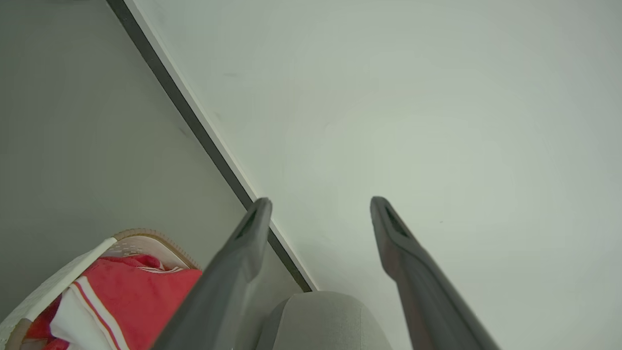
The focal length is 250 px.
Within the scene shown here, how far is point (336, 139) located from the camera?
662 millimetres

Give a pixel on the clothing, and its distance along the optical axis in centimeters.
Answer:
[144,295], 31.5 centimeters

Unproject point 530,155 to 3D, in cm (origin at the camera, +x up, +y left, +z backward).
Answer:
(4.9, -55.2, -59.4)

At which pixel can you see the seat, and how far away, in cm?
(319, 326), 59.9 cm

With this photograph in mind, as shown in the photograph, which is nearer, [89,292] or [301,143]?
[89,292]

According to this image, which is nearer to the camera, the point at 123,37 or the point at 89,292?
the point at 89,292

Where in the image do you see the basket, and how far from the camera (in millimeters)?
(53,287), 239 millimeters

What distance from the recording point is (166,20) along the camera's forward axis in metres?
0.584

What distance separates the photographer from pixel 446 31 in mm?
504

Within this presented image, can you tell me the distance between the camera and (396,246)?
0.257 feet

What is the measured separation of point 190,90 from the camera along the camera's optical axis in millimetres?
660

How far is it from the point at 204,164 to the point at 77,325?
1.714 feet

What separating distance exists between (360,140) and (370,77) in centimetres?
15.7

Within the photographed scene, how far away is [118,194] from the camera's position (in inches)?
19.00

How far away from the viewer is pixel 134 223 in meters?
0.495

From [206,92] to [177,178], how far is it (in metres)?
0.238

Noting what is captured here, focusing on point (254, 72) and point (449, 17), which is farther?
point (254, 72)

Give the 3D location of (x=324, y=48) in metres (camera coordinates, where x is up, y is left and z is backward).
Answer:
(0.285, -0.030, -0.559)

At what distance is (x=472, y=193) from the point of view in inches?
26.39

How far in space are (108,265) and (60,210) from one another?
190 mm
